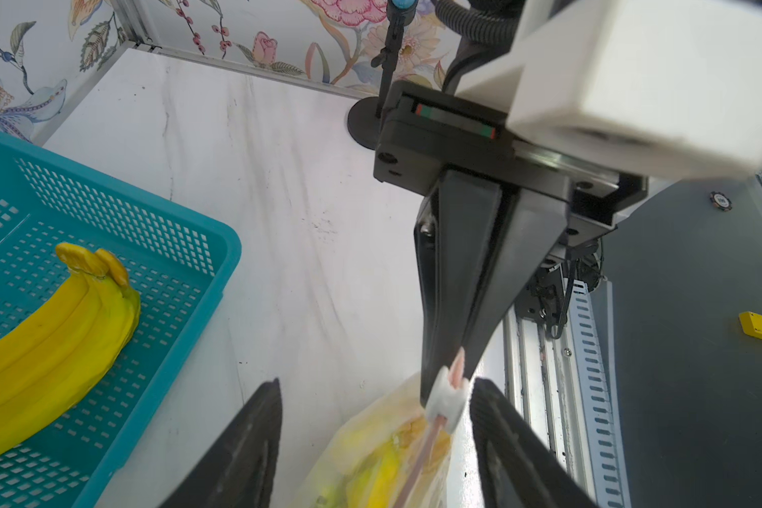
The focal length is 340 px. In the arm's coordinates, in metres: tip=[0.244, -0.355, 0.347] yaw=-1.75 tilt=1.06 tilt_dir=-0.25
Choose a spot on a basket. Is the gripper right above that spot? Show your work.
Basket: pixel (222, 249)
Where the gripper would land: (341, 437)
Error right in the image ≈ -0.142 m
Error up in the image ≈ 0.159 m
Image right, in the arm's axes = (cos(yaw), sin(yaw)) = (cos(-1.75), sin(-1.75)) = (-0.178, -0.984)
Image up, in the arm's axes = (-sin(yaw), cos(yaw)) = (0.984, -0.178)
Move = error right * image right + error up * image up = -0.142 * (-0.178, -0.984) + 0.159 * (0.984, -0.178) = (0.182, 0.111) m
Target = tip + move = (0.244, -0.355) + (0.182, 0.111) = (0.426, -0.244) m
Length of the move = sqrt(0.182^2 + 0.111^2) = 0.213 m
Lined up (within 0.02 m)? 0.213 >= 0.02, so no
